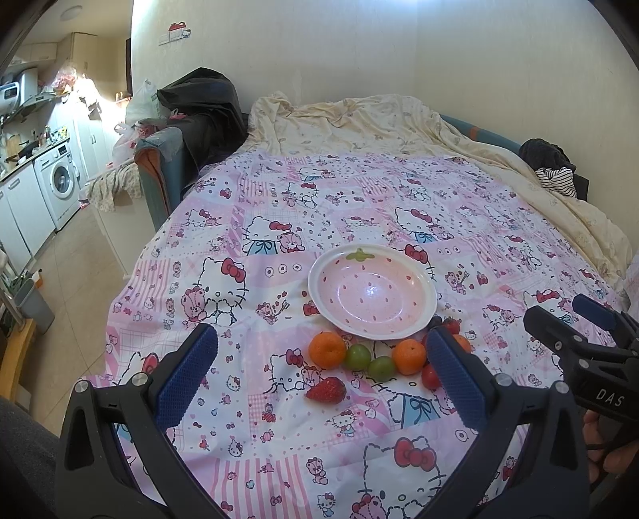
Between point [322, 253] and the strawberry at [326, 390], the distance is 244 millimetres.
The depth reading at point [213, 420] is 195 millimetres.
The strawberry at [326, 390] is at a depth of 226 millimetres.
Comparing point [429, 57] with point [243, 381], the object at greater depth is point [429, 57].
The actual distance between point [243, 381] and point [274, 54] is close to 1725 millimetres.
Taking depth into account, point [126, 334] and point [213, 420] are 165 millimetres apart.
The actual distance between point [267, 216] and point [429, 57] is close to 1810 millimetres.
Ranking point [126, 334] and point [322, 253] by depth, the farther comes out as point [322, 253].
